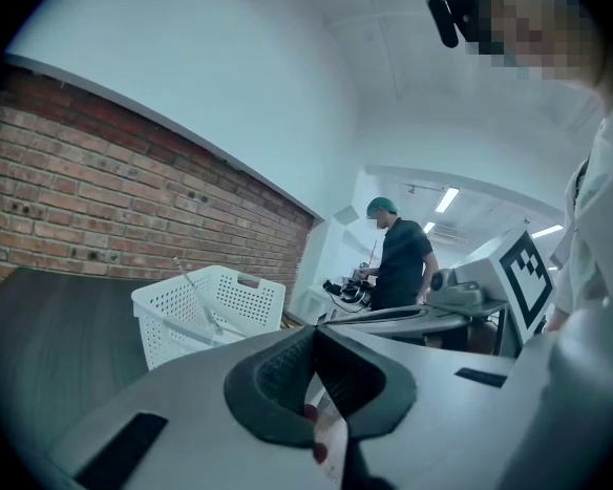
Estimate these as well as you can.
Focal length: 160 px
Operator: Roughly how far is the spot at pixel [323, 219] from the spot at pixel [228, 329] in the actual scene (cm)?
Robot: 128.7
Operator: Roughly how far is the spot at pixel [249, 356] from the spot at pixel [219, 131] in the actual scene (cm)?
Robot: 84.3
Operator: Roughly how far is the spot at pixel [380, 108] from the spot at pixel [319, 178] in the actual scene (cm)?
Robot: 143.4
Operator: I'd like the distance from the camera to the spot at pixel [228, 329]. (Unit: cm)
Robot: 48.3
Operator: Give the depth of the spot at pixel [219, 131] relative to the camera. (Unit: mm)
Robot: 578
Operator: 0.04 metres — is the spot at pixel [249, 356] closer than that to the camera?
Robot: no
